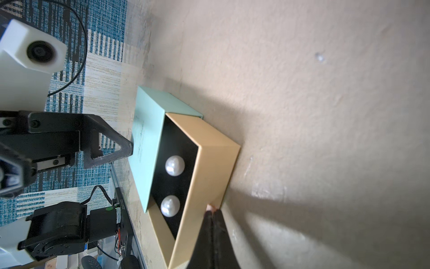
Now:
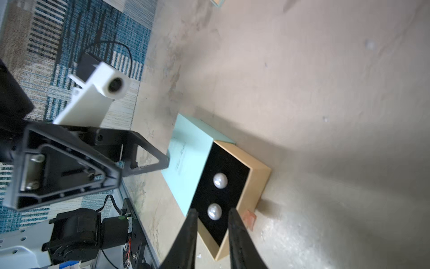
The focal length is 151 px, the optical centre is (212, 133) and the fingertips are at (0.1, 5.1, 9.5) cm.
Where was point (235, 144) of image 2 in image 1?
[202, 117]
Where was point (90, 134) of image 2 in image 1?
[20, 120]
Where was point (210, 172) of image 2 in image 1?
[164, 155]
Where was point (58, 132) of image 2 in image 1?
out of view
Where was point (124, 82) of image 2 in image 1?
[56, 50]
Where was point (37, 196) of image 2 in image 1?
out of view
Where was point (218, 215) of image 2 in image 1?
[174, 211]
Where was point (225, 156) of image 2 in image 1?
[179, 133]
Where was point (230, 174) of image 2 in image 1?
[188, 156]
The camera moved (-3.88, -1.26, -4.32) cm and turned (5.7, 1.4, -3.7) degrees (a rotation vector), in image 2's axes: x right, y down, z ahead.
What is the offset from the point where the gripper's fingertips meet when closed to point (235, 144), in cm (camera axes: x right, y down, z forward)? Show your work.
Match in image 1: (202, 117)
Lens distortion: small
Corrected for the turn = (202, 117) rotated by (-5.7, -1.4, 3.7) degrees = (199, 131)
Shift in x = 199 - 235 = -36 px
Pixels from centre = 199 - 212 = -13 px
Depth = (focal length · move right - pixels from centre · move ahead) / shift = (151 · (-3.88) - (-13) · (-4.32)) / (-36) = (-585.88 - 56.16) / (-36) = -642.04 / (-36) = 17.8 cm
Right of the camera = (x - centre x) · depth / focal length = (235 - 212) · 17.8 / 151 = 2.7 cm
Down from the camera = (y - centre y) · depth / focal length = (144 - 133) · 17.8 / 151 = 1.3 cm
Offset = (right, down, depth) - fingertips = (2.7, 1.3, 17.8) - (0.1, 5.1, 9.5) = (2.6, -3.8, 8.3) cm
Between the fingers? no
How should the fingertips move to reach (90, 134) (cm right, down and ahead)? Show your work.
Match in image 1: (20, 120)
Lens distortion: small
Corrected for the turn = (20, 120) rotated by (-5.7, -1.4, 3.7) degrees = (12, 122)
Shift in x = 12 - 90 = -78 px
Pixels from centre = 12 - 212 = -200 px
Depth = (focal length · move right - pixels from centre · move ahead) / shift = (151 · (-3.88) - (-200) · (-4.32)) / (-78) = (-585.88 - 864) / (-78) = -1449.88 / (-78) = 18.6 cm
Right of the camera = (x - centre x) · depth / focal length = (90 - 212) · 18.6 / 151 = -15.0 cm
Down from the camera = (y - centre y) · depth / focal length = (134 - 133) · 18.6 / 151 = 0.1 cm
Offset = (right, down, depth) - fingertips = (-15.0, 0.1, 18.6) - (0.1, 5.1, 9.5) = (-15.1, -5.0, 9.1) cm
Between the fingers? no
